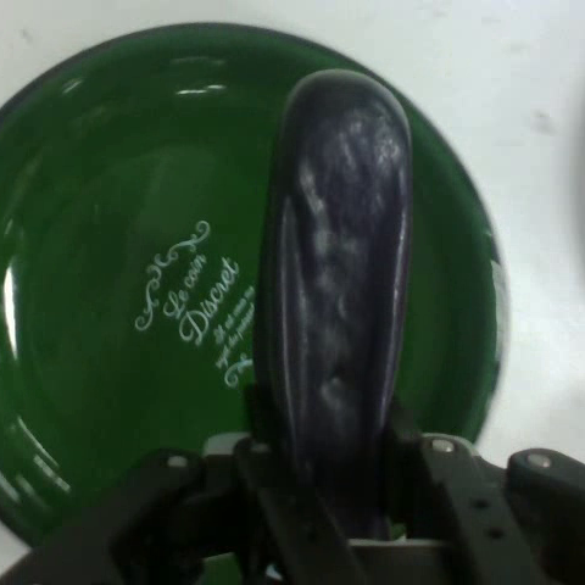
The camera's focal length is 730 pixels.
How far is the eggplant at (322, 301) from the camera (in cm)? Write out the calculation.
Actual size ≈ 3.2 cm
Endpoints: (258, 296), (403, 308)
Size in pixels = √((403 − 258)² + (308 − 296)²) = 145 px
Depth = focal length × actual size ÷ size in pixels = 730 × 3.2 ÷ 145 = 16.1 cm
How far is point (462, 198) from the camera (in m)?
0.287
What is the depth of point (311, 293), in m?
0.157
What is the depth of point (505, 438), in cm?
30.9
